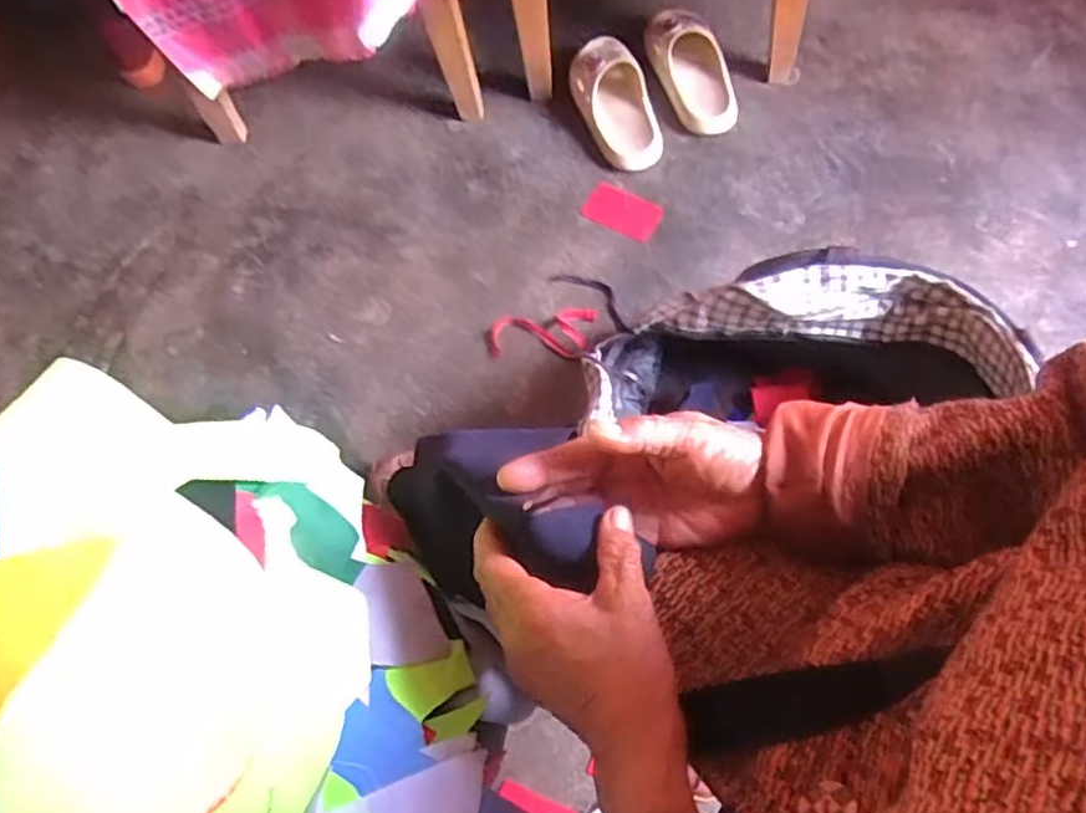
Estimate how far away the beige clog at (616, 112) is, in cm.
104.7
